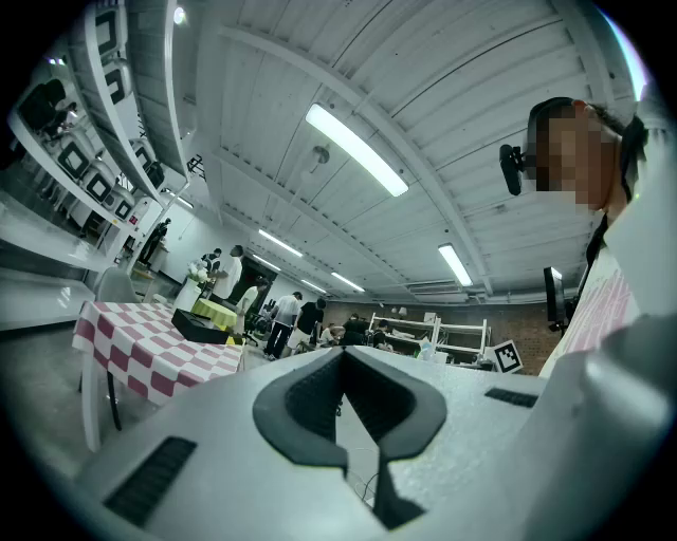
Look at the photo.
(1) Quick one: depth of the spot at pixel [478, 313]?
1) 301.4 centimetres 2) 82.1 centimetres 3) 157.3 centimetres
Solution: 1) 301.4 centimetres
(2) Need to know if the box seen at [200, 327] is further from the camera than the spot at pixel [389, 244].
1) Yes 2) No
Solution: 2) No
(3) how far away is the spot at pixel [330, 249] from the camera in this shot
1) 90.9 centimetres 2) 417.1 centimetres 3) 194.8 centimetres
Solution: 2) 417.1 centimetres
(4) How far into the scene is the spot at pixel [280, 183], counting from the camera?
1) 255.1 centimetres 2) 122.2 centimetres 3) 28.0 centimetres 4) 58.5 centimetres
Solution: 1) 255.1 centimetres
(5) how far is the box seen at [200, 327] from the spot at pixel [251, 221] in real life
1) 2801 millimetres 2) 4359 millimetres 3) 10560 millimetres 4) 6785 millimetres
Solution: 2) 4359 millimetres
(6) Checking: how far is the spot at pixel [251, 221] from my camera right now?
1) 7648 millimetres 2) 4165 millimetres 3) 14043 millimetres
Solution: 2) 4165 millimetres
